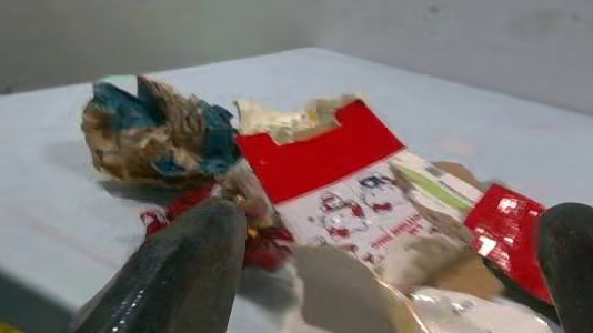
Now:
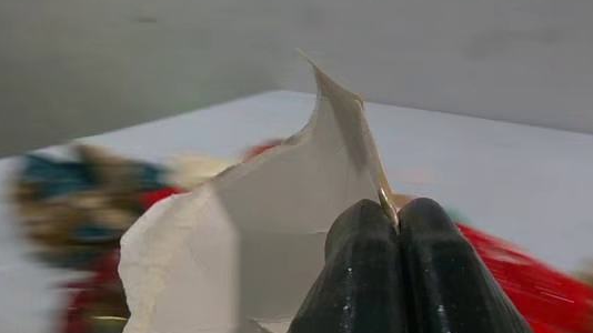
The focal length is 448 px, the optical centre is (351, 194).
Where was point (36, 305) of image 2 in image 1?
[113, 231]
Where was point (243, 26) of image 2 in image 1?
out of view
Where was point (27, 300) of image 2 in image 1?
[104, 225]
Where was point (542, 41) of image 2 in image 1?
[586, 26]
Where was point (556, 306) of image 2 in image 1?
out of view
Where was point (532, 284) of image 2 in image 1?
hidden
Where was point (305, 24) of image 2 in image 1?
out of view
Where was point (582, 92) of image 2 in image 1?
out of view
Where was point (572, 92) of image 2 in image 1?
out of view
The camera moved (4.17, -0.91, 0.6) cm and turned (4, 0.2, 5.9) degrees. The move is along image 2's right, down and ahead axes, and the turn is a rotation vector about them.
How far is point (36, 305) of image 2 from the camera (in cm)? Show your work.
Same point in image 1: (113, 231)
Lens distortion: small
Corrected for the turn = (113, 231) rotated by (-4, -0.2, -5.9) degrees = (115, 288)
Shift in x = 115 - 36 = 79 px
Pixels from centre = 115 - 351 = -236 px
Depth = (focal length · move right - pixels from centre · move ahead) / shift = (448 · 4.17 - (-236) · 0.6) / 79 = (1868.16 - (-141.6)) / 79 = 2009.76 / 79 = 25.4 cm
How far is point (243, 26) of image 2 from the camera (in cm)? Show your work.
Same point in image 1: out of view, so can't triangulate
Depth ≈ 92.6 cm
